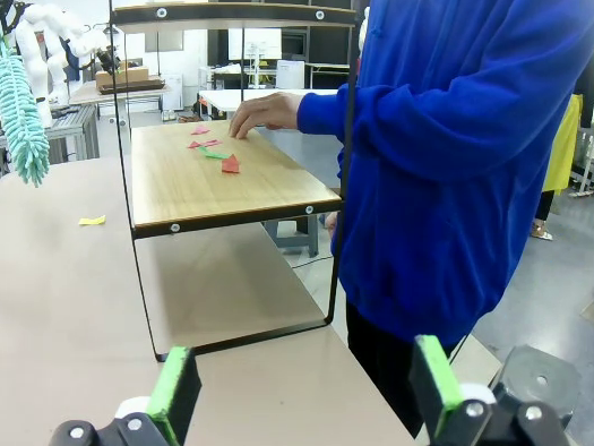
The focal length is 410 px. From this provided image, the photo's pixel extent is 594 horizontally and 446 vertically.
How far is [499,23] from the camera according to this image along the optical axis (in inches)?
13.25

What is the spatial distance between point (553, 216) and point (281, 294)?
3.374 m

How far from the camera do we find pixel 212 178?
44.7 centimetres

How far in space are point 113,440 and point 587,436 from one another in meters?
1.736

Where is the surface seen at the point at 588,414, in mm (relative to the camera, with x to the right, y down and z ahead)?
(1191, 765, 1214)

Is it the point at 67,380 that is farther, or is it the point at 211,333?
the point at 211,333

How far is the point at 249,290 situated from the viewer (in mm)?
537

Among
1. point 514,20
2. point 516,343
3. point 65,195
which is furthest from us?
point 516,343

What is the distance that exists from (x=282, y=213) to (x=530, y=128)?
0.842 feet

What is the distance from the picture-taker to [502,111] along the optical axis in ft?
1.099

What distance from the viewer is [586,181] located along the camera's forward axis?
3.750m

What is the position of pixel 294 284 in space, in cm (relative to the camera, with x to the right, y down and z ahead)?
(-0.3, 8.5, 55.7)

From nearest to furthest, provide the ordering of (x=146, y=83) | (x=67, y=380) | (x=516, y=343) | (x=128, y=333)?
(x=67, y=380) < (x=128, y=333) < (x=516, y=343) < (x=146, y=83)

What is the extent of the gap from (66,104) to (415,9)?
2795 millimetres

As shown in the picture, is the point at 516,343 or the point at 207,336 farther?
the point at 516,343

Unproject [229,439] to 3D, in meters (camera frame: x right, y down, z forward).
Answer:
(-0.060, 0.193, 0.325)

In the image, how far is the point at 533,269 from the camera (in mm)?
2264

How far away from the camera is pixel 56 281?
0.515m

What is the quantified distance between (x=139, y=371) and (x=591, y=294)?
8.379 feet

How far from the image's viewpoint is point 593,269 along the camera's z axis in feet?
7.436

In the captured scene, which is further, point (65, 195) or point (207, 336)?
point (65, 195)

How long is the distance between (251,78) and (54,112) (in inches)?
143.88

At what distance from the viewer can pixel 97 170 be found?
3.076 ft
